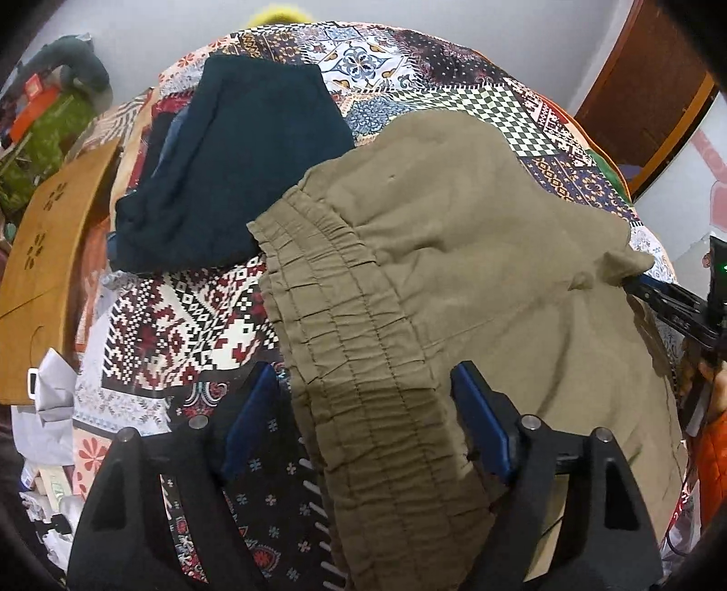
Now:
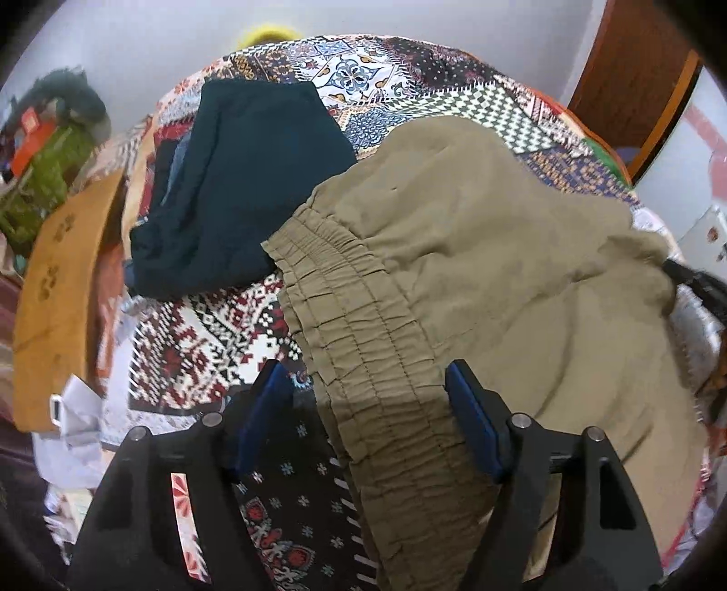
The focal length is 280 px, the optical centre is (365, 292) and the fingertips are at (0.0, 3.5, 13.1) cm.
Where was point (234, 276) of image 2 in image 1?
[217, 256]
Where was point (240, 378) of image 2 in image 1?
[213, 363]
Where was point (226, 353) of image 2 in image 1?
[201, 335]
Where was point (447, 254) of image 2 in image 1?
[443, 250]
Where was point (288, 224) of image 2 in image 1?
[277, 205]
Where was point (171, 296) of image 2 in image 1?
[152, 272]
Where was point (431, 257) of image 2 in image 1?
[426, 251]
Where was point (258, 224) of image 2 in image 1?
[247, 204]
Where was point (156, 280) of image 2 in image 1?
[138, 254]
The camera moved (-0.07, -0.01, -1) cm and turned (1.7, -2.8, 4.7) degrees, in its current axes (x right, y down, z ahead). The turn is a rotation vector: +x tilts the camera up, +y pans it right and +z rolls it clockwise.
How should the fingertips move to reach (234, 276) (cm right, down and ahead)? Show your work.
Same point in image 1: (217, 256)
Lens distortion: too large to triangulate
Depth by eye ≈ 23.4 cm
Right of the camera ≈ -11.9 cm
Down from the camera ≈ -1.5 cm
From the fingertips = (right, down, depth) - fingertips = (-11.9, -1.5, 23.4) - (0.0, 3.5, 13.1) = (-11.9, -5.0, 10.3) cm
Between the fingers? no
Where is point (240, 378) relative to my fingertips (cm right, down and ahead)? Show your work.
Same point in image 1: (213, 363)
Lens distortion: too large to triangulate
Depth by eye ≈ 16.4 cm
Right of the camera ≈ -8.2 cm
Down from the camera ≈ 5.6 cm
From the fingertips = (right, down, depth) - fingertips = (-8.2, 5.6, 16.4) - (0.0, 3.5, 13.1) = (-8.2, 2.1, 3.3) cm
Between the fingers? no
